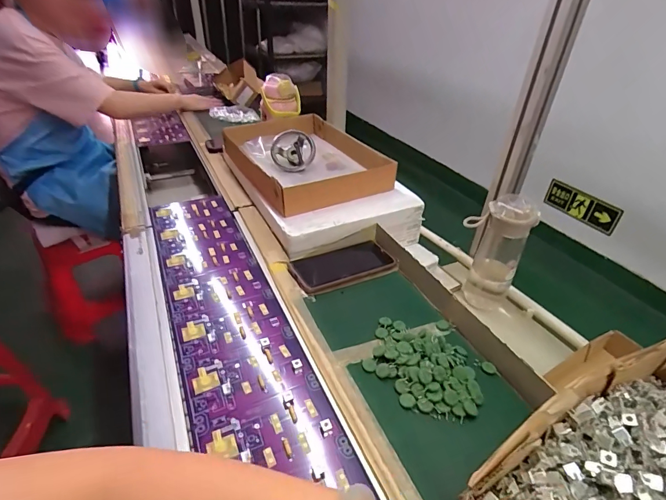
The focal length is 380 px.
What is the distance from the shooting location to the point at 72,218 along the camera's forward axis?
1.296 m

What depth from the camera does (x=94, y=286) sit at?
1.666 meters

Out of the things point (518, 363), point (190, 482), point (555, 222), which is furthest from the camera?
point (555, 222)

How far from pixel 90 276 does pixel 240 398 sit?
1649 mm

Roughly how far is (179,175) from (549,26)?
973mm

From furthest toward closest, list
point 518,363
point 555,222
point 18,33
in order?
point 555,222, point 18,33, point 518,363

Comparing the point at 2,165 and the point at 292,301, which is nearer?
the point at 292,301

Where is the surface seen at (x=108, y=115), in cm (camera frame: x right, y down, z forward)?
(-70.9, -42.6, 119.3)

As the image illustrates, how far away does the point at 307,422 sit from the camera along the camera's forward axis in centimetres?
40.1

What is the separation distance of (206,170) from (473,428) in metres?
0.934

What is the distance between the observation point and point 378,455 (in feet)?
1.189

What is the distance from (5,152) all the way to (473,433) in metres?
1.580

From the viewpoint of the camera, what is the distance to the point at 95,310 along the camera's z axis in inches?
59.81

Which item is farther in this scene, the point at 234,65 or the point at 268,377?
the point at 234,65

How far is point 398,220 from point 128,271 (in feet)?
1.561

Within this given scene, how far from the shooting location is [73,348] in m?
1.500

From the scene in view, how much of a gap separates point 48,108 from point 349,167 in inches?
40.45

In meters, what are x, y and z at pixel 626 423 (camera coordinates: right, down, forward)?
(0.247, 0.146, 0.318)

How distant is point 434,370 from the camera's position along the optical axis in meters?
0.429

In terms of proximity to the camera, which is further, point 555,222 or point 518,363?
point 555,222

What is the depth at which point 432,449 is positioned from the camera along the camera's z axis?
37.6cm

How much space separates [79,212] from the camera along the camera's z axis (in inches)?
50.94

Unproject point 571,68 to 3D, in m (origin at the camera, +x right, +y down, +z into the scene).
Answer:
(0.925, -0.702, 1.462)
